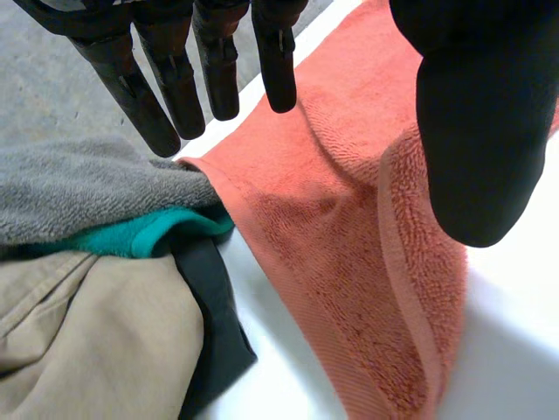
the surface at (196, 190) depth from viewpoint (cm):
26.2
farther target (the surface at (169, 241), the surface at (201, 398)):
surface at (169, 241)
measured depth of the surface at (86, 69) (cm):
52.3
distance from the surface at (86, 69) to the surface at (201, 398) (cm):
53.5
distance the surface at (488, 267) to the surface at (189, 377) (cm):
14.9
